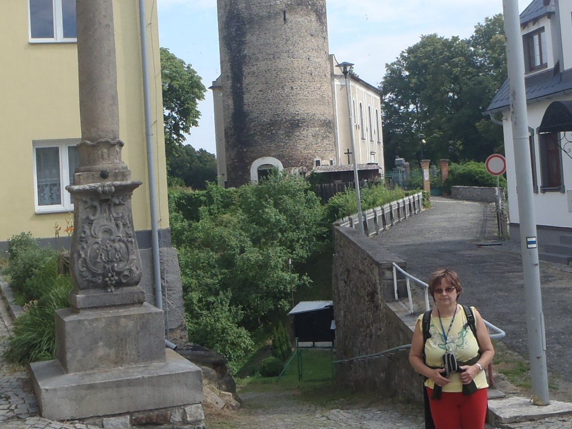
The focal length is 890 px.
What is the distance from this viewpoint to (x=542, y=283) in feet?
54.2

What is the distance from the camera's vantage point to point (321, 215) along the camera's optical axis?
97.6 feet

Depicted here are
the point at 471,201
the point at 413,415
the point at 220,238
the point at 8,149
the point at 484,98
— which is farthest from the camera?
the point at 484,98

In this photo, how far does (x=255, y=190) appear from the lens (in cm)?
2973

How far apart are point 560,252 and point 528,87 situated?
18.7 feet

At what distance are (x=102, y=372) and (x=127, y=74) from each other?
934 centimetres

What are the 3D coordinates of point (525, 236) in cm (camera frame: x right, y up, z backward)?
(231, -21, -866)

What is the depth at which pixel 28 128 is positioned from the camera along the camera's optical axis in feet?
51.8

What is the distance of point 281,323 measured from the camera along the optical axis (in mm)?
24707

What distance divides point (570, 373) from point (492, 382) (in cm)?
132

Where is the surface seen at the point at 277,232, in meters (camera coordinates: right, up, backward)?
(-0.25, -0.51, -27.20)

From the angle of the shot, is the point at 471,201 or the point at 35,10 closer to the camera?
the point at 35,10

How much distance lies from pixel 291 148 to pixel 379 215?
62.5 ft

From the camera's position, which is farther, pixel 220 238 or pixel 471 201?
pixel 471 201

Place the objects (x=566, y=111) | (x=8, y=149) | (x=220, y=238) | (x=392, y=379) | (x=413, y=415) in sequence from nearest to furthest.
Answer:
(x=413, y=415)
(x=392, y=379)
(x=8, y=149)
(x=566, y=111)
(x=220, y=238)

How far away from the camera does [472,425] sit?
17.2 feet

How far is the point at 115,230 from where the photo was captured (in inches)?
307

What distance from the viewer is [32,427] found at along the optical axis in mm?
6993

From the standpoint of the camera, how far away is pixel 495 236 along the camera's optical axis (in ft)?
84.4

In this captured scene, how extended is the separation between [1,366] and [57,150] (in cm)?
773

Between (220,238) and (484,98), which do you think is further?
(484,98)

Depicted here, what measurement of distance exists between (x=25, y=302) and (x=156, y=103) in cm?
513

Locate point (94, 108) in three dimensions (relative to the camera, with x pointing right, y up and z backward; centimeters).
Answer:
(-168, 93, -779)
